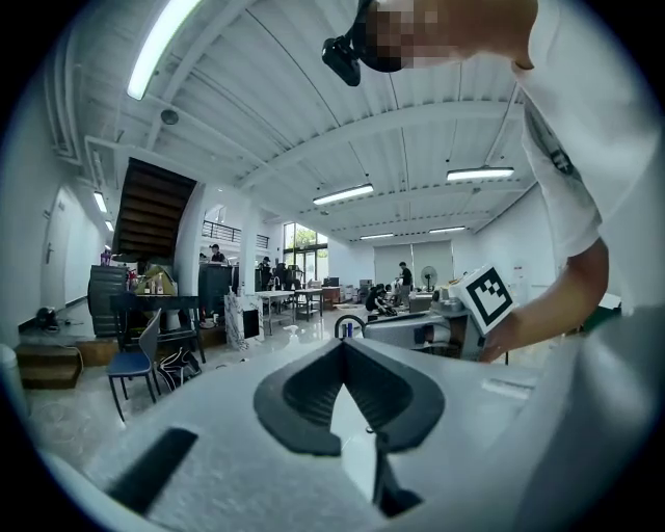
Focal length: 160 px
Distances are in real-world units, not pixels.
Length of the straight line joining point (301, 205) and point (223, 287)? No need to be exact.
~2.5 m

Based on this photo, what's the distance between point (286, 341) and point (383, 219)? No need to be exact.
~4.1 m

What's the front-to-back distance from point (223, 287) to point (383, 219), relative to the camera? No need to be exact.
~2.0 m

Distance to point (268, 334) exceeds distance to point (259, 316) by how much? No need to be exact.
~0.6 m

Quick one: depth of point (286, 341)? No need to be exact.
~2.6 m

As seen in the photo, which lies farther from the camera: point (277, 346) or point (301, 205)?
point (301, 205)

